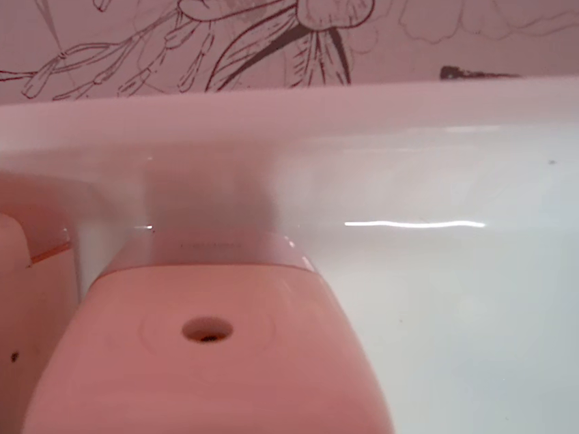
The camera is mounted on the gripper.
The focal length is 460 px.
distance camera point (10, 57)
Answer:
Somewhere near 0.137 m.
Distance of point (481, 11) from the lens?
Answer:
That's 0.141 m.
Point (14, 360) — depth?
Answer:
Its depth is about 0.098 m.
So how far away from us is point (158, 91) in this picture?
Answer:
Close to 0.140 m.
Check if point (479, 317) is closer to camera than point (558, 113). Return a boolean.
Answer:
false
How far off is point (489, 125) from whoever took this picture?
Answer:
About 0.073 m from the camera.
